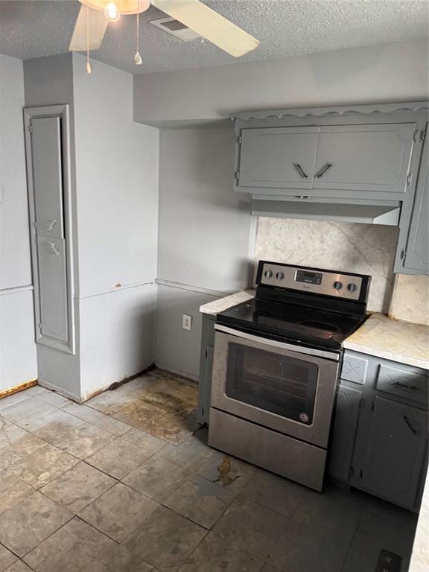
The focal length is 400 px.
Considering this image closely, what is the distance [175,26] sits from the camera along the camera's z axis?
1.89 m

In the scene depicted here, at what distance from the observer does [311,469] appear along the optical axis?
215cm

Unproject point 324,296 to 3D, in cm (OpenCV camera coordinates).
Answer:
(69, 6, 251)

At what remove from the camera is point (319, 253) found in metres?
2.62

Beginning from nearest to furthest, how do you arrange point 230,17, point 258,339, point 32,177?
point 230,17 < point 258,339 < point 32,177

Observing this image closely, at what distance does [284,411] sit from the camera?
2178mm

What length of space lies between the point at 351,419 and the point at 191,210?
188 cm

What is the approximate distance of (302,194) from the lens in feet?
7.38

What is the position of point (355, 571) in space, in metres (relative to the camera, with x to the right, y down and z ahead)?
(0.61, 1.24, 1.74)

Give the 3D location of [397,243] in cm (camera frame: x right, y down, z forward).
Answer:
(97, -22, 212)

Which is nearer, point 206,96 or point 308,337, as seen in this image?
point 308,337

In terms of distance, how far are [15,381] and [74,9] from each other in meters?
2.46

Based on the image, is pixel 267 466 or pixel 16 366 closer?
pixel 267 466

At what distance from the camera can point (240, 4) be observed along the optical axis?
1686mm

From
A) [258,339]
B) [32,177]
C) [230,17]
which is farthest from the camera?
[32,177]

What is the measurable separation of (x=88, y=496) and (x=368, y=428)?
1480 mm

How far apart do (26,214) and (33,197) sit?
0.14 metres

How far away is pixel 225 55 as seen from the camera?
2.29m

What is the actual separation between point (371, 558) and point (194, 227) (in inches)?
90.7

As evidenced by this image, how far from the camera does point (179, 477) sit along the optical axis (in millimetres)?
2254

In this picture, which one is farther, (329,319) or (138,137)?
(138,137)

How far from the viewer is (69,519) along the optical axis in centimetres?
193

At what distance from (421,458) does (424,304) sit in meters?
0.84
